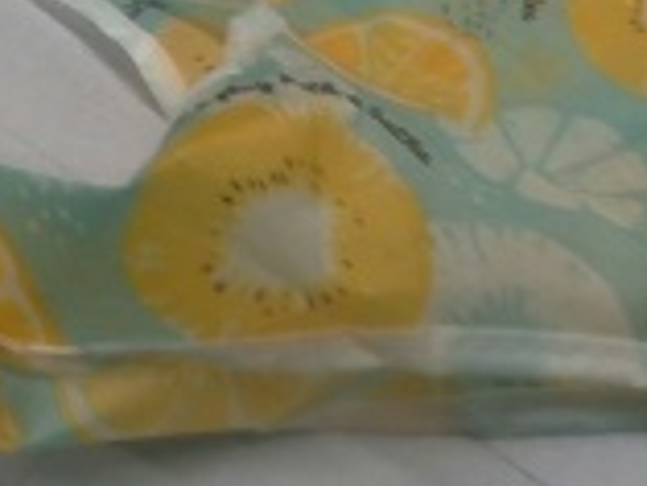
- How far is the point at (644, 278) from where the picture was taken?
- 5.9 inches
- The point at (282, 397) — depth?
- 5.8 inches
- Give me the depth of the point at (393, 150).
- 5.8 inches
- Which is closer to the camera if you compare the point at (455, 170) and the point at (537, 76)?
- the point at (455, 170)
